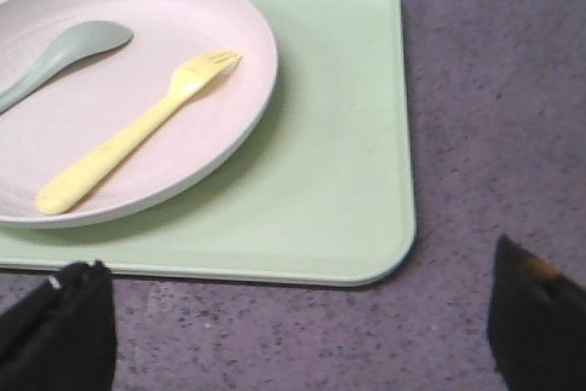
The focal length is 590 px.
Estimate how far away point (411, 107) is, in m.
0.367
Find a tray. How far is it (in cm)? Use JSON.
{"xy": [309, 206], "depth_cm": 31.7}
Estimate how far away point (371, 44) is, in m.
0.409
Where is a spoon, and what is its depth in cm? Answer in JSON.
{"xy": [93, 36], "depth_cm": 40.8}
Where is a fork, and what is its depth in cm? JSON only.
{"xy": [67, 188], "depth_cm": 32.9}
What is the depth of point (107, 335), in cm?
11.3
